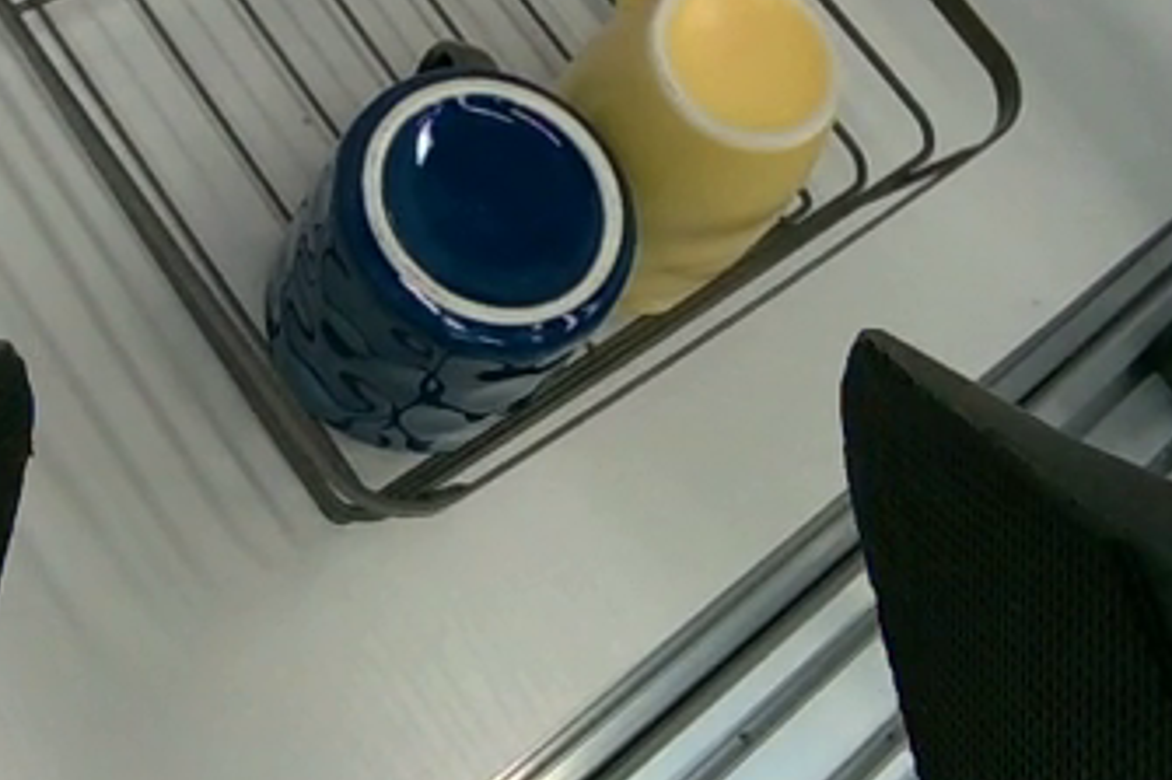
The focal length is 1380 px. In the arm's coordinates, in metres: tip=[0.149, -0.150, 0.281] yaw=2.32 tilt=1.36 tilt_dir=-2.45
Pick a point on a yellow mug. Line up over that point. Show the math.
Yellow mug: at (704, 85)
Spot straight below the gripper: (185, 685)
Offset right in the picture ~ 0.112 m
Offset up in the picture ~ 0.139 m
Picture right, in the arm's axes = (cos(yaw), sin(yaw)) = (cos(2.32), sin(2.32)) = (-0.681, 0.732)
Picture up, in the arm's axes = (-sin(yaw), cos(yaw)) = (-0.732, -0.681)
Move = offset right * picture right + offset up * picture up = 0.112 * (-0.681, 0.732) + 0.139 * (-0.732, -0.681) = (-0.178, -0.013) m
New position = tip + move = (0.149, -0.150) + (-0.178, -0.013) = (-0.029, -0.163) m
Length of the move = sqrt((-0.178)**2 + (-0.013)**2) = 0.178 m
Lined up to begin with (within 0.02 m)? 0.178 >= 0.02, so no
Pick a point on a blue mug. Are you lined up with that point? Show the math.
Blue mug: at (463, 239)
Spot straight below the gripper: (185, 685)
Offset right in the picture ~ 0.052 m
Offset up in the picture ~ 0.095 m
Picture right, in the arm's axes = (cos(yaw), sin(yaw)) = (cos(2.32), sin(2.32)) = (-0.681, 0.732)
Picture up, in the arm's axes = (-sin(yaw), cos(yaw)) = (-0.732, -0.681)
Move = offset right * picture right + offset up * picture up = 0.052 * (-0.681, 0.732) + 0.095 * (-0.732, -0.681) = (-0.105, -0.027) m
New position = tip + move = (0.149, -0.150) + (-0.105, -0.027) = (0.044, -0.177) m
Length of the move = sqrt((-0.105)**2 + (-0.027)**2) = 0.108 m
Lined up (within 0.02 m)? 0.108 >= 0.02, so no
